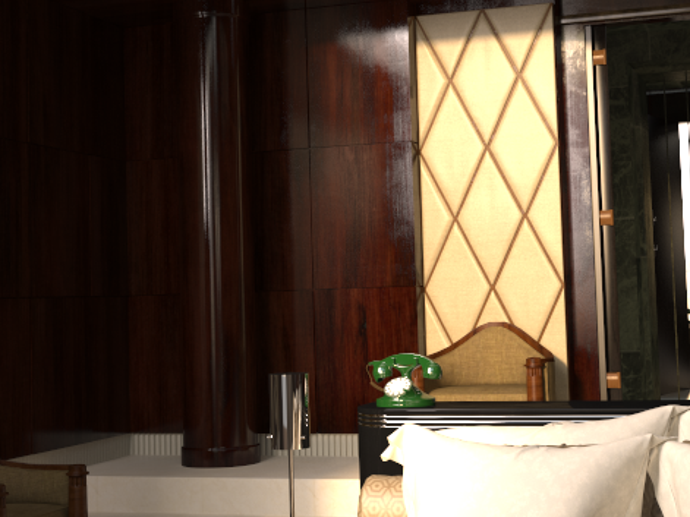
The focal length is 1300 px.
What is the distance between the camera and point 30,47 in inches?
204

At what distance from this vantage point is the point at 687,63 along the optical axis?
22.4 feet

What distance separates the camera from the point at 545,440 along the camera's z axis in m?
2.82

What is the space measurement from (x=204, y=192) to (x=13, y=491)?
151 centimetres

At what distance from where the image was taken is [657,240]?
7.06 m

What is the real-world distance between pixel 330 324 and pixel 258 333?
0.33 m

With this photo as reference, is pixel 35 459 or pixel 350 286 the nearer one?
pixel 35 459

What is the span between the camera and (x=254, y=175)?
5673 millimetres

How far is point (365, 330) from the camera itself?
216 inches

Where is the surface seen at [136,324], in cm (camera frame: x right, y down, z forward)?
(-93, 29, 585)

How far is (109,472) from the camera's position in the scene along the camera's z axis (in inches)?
207

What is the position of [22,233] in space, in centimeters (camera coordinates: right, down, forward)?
(-125, -10, 509)

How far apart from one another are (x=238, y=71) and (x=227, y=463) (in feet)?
5.28

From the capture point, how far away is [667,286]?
7033 millimetres

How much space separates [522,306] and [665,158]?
2114mm

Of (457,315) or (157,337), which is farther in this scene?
(157,337)

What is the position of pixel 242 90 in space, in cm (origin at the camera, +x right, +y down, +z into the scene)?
(-43, -70, 541)

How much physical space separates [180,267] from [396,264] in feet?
2.94

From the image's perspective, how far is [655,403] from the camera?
3.12 metres

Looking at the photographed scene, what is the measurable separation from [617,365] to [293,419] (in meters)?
2.60
